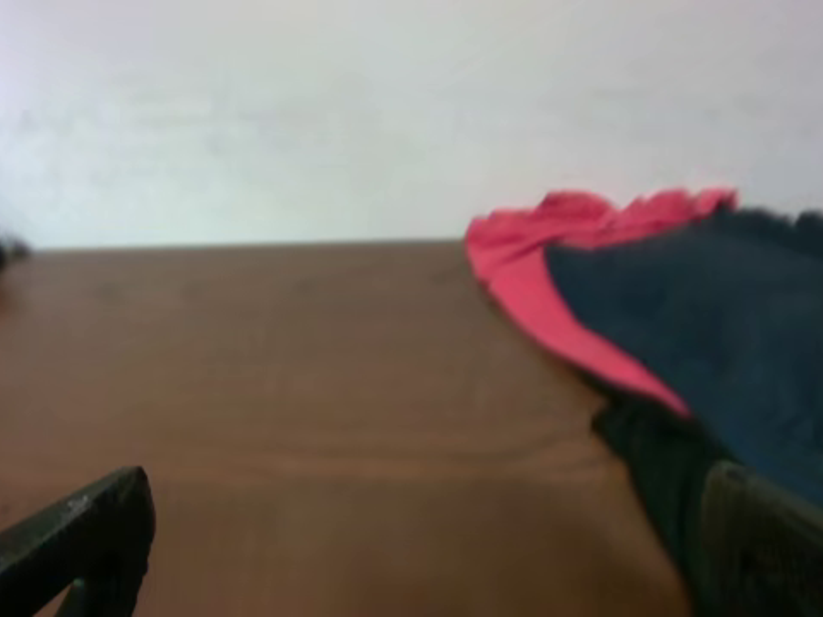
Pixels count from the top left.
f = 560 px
> Gripper needs to go left or right to reach the blue fabric near (x=801, y=328)? Reply in plain English.
The blue fabric near (x=801, y=328)? right.
> Tell me the along-axis distance from the gripper's tips to the blue fabric near (x=801, y=328). Reply in plain English.
250 mm in the pointing direction.
